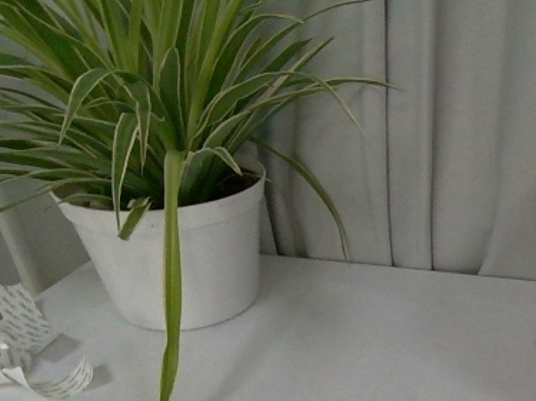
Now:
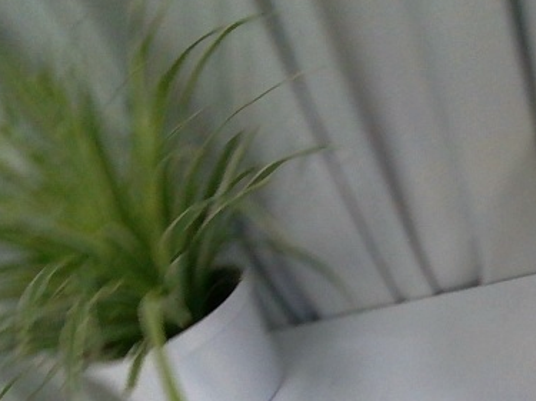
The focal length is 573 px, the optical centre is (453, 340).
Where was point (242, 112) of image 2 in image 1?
[321, 19]
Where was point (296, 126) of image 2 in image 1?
[368, 53]
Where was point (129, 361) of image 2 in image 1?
[123, 213]
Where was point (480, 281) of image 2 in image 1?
[478, 272]
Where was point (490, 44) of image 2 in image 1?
out of view
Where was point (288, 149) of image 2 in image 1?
[352, 72]
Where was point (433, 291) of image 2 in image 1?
[430, 267]
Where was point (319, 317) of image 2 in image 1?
[307, 255]
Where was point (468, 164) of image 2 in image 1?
[513, 152]
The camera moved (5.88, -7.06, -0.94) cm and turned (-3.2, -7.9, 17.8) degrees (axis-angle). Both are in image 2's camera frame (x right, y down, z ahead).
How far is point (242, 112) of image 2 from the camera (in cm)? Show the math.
Match in image 1: (321, 19)
Lens distortion: small
Corrected for the turn = (321, 19) rotated by (3.2, 7.9, -17.8) degrees = (303, 32)
Disparity in y = 32 - 112 = -80 px
Pixels from centre = 32 - 340 = -308 px
Depth = (focal length × move down - pixels from centre × move ahead) / disparity = (573 × (-7.06) - (-308) × (-0.94)) / (-80) = (-4045.38 - 289.52) / (-80) = -4334.9 / (-80) = 54.2 cm
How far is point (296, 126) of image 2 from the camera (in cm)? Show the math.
Match in image 1: (368, 53)
Lens distortion: small
Corrected for the turn = (368, 53) rotated by (3.2, 7.9, -17.8) degrees = (356, 47)
Disparity in y = 47 - 126 = -79 px
Pixels from centre = 47 - 340 = -293 px
Depth = (focal length × move down - pixels from centre × move ahead) / disparity = (573 × (-7.06) - (-293) × (-0.94)) / (-79) = (-4045.38 - 275.42) / (-79) = -4320.8 / (-79) = 54.7 cm
